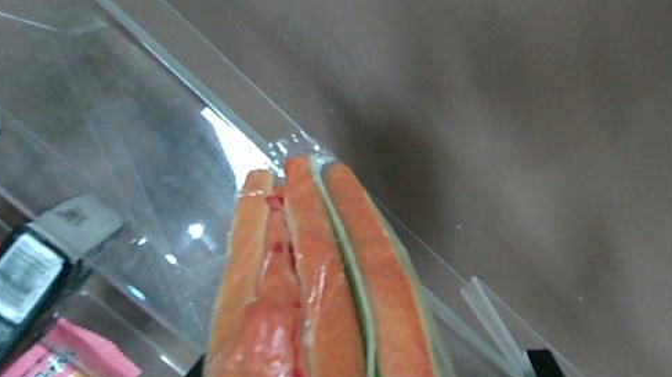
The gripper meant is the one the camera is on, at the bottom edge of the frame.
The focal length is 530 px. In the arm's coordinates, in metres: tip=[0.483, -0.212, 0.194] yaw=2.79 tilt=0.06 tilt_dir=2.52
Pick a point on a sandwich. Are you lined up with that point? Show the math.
Sandwich: at (329, 340)
Where the gripper would land: (383, 358)
Error right in the picture ≈ -0.011 m
Error up in the picture ≈ 0.018 m
Picture right, in the arm's axes = (cos(yaw), sin(yaw)) = (cos(2.79), sin(2.79)) = (-0.939, 0.344)
Picture up, in the arm's axes = (-sin(yaw), cos(yaw)) = (-0.344, -0.939)
Move = error right × picture right + error up × picture up = -0.011 × (-0.939, 0.344) + 0.018 × (-0.344, -0.939) = (0.004, -0.021) m
Goal = tip + move = (0.483, -0.212) + (0.004, -0.021) = (0.487, -0.233) m
Length of the move = √(0.004² + (-0.021)²) = 0.021 m
Lined up (within 0.02 m)? 0.021 ≥ 0.02, so no
